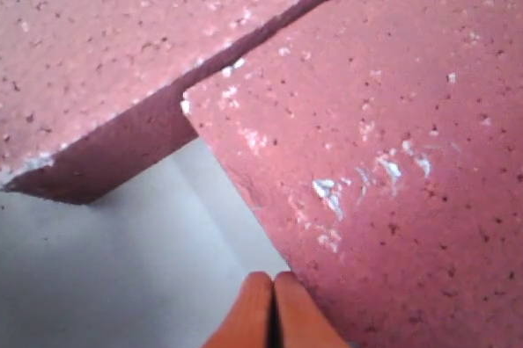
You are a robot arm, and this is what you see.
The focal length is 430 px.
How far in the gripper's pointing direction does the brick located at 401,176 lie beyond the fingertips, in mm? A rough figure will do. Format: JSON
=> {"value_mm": 5}
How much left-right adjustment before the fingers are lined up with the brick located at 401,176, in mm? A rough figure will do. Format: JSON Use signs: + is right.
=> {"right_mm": 33}
